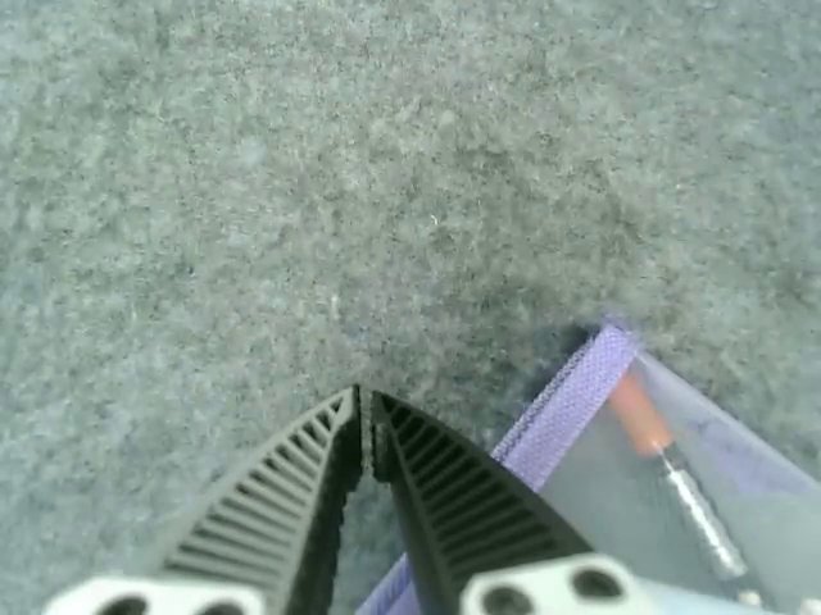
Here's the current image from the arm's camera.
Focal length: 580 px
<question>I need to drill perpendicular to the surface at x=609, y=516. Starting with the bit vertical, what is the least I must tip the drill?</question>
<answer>11 degrees</answer>
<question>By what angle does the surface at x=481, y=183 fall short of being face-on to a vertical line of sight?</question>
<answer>0 degrees</answer>
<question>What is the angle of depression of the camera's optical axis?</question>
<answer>71 degrees</answer>
